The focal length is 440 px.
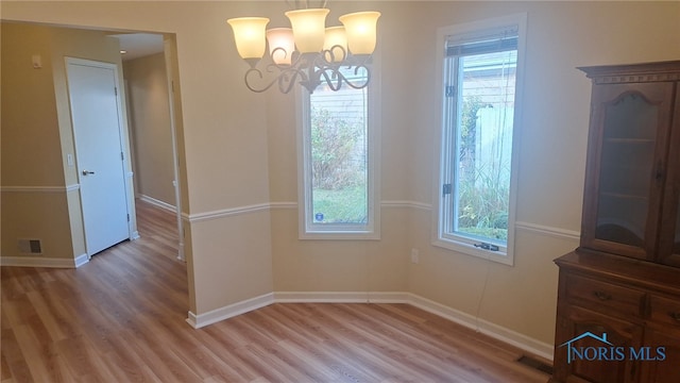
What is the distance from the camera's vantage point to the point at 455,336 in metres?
3.24

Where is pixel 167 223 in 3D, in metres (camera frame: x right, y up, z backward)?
(-2.62, -0.49, -6.68)

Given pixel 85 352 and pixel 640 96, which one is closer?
pixel 640 96

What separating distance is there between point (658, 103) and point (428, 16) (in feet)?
5.58

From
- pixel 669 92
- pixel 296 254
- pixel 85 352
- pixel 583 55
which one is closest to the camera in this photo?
pixel 669 92

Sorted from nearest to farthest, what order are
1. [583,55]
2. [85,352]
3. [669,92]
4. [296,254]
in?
[669,92] → [583,55] → [85,352] → [296,254]

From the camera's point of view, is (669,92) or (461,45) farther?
(461,45)

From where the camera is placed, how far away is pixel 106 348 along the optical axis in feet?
10.2

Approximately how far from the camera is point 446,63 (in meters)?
3.25

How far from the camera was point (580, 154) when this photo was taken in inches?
104

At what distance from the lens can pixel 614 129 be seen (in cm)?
228

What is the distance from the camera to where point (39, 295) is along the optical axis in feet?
13.3

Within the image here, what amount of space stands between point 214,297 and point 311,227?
970mm

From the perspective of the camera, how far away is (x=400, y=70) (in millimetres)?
3451

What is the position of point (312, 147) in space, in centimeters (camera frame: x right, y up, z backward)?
(-23, 37, -367)

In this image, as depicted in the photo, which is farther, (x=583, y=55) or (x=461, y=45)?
(x=461, y=45)

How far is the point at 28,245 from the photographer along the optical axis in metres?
4.84

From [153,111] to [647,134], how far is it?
727 centimetres

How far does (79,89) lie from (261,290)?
311cm

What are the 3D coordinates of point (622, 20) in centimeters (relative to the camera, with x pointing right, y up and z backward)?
(154, 93, -240)

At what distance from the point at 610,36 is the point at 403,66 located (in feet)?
4.66

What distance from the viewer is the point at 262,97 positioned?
354 cm

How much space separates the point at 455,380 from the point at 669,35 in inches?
88.4
